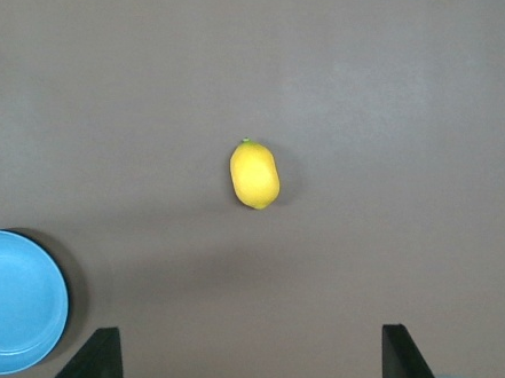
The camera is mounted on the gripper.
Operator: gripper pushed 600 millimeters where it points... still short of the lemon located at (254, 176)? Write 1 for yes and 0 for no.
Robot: 0
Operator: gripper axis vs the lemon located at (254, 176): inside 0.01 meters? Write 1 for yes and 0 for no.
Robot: 0
